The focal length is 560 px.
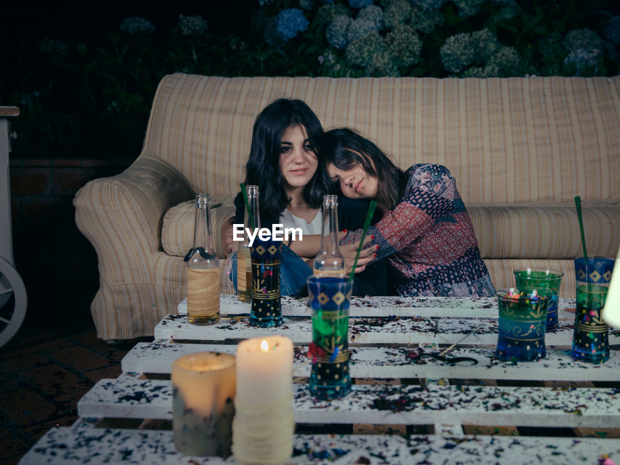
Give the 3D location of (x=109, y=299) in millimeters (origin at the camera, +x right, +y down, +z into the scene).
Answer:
(-687, 228, 1931)

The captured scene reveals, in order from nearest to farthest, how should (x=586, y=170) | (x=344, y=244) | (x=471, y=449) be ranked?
(x=471, y=449) → (x=344, y=244) → (x=586, y=170)

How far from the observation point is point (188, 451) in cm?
57

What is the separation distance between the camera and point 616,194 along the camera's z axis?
7.57 feet

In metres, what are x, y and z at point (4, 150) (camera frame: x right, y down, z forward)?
(-1.00, -0.27, 1.87)

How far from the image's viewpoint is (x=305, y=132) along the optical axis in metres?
1.93

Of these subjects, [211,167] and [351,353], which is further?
[211,167]

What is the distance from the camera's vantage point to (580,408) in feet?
2.18

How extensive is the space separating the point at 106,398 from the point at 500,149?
6.58ft

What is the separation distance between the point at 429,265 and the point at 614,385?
609mm

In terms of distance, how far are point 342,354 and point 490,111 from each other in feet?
6.33

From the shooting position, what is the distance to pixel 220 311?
1.09 metres

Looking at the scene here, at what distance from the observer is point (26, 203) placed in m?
2.51

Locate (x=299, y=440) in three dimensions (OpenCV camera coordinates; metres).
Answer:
(-0.01, 0.23, 0.61)

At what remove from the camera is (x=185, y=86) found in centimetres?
248

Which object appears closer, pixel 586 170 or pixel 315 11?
pixel 586 170

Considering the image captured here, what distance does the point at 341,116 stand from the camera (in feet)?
7.73

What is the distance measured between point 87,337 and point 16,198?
818mm

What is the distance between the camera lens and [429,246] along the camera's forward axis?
1.64 metres

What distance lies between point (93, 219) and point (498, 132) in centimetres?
162

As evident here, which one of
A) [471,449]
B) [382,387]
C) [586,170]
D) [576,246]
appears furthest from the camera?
[586,170]

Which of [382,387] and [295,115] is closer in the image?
[382,387]

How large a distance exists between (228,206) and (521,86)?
138 centimetres
